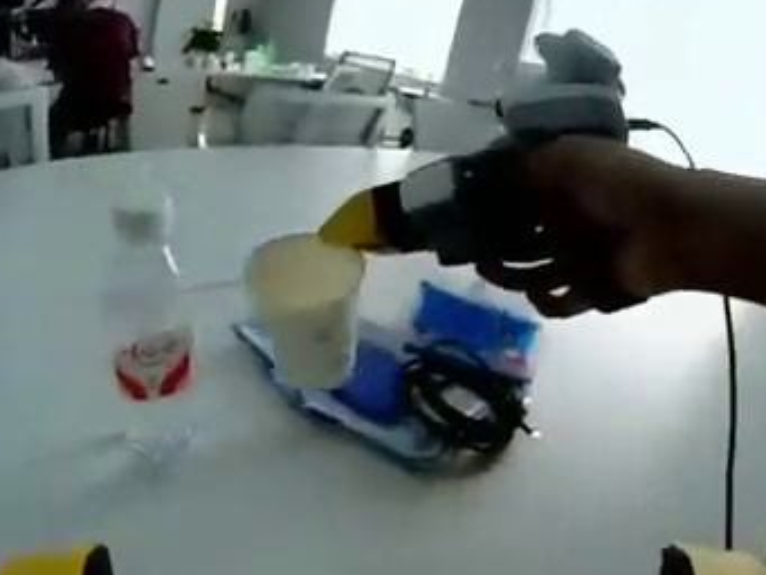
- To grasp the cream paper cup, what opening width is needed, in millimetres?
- about 63 mm
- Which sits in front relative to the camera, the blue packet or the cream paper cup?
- the cream paper cup
